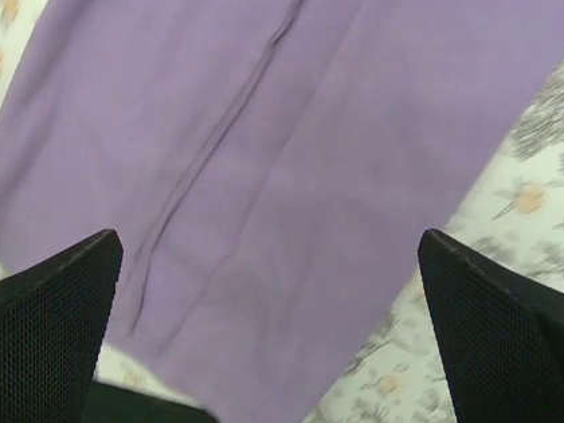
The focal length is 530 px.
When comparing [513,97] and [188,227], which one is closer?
[513,97]

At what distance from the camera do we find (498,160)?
25.1 cm

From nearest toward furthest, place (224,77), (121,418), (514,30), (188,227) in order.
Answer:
(514,30), (224,77), (188,227), (121,418)

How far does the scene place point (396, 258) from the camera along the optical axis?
0.275 m

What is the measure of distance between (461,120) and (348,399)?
0.542 ft

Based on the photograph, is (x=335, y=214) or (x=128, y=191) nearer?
(x=335, y=214)

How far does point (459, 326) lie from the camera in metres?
0.120

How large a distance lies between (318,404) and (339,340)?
1.70 inches

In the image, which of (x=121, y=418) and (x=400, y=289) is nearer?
(x=400, y=289)

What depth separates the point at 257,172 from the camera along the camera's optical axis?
0.282 metres

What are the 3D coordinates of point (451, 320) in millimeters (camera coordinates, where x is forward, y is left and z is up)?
(126, -40, -25)

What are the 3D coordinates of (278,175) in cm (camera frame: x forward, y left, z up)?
(27.9, 0.2, 1.9)

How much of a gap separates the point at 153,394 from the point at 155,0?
0.235 meters

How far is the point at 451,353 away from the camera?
126 millimetres

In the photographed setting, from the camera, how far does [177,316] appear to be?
31.7 cm

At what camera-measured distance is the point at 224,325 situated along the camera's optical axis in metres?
0.311

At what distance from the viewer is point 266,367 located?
1.020ft

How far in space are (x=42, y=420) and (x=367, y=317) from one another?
0.682 feet

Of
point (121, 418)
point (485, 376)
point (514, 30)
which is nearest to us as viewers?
point (485, 376)

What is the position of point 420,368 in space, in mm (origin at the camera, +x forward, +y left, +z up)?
(288, -74, -83)

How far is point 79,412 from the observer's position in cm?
12.2

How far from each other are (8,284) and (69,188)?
0.737 ft

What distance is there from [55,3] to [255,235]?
0.561 ft
